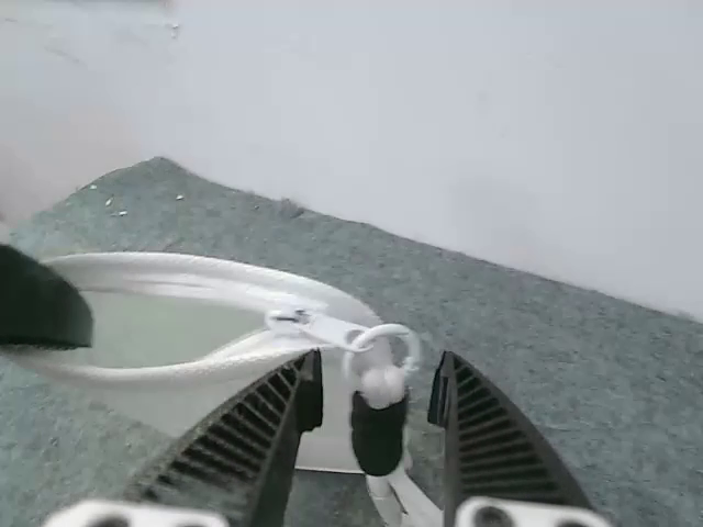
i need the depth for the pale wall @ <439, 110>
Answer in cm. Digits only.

46.5

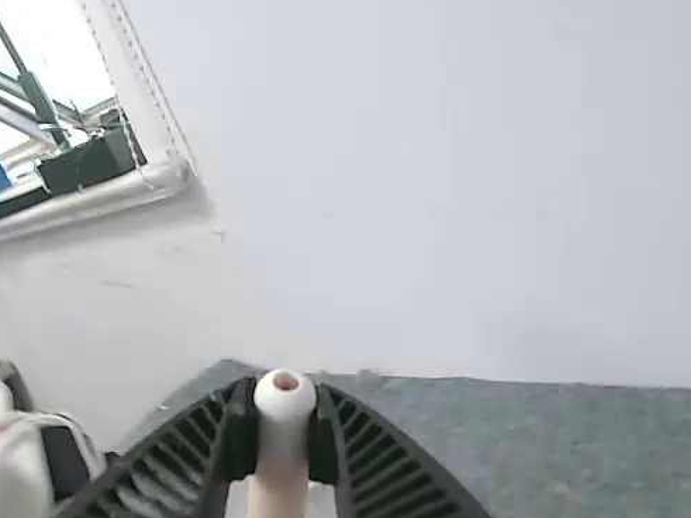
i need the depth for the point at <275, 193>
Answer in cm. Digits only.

69.1

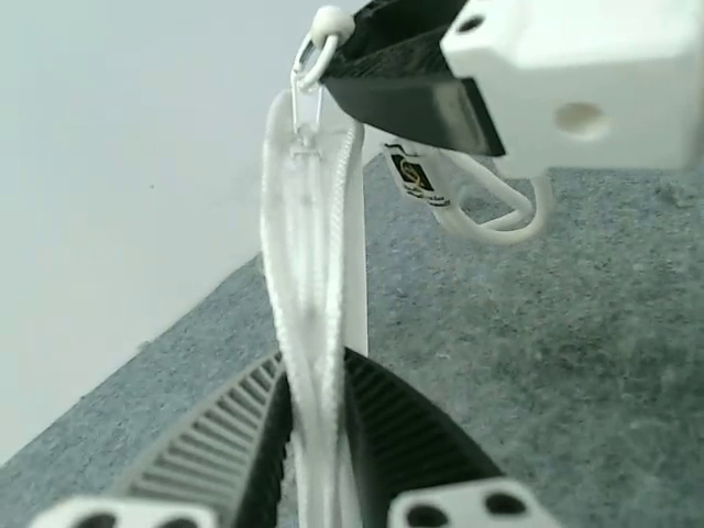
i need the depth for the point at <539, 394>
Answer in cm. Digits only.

25.0

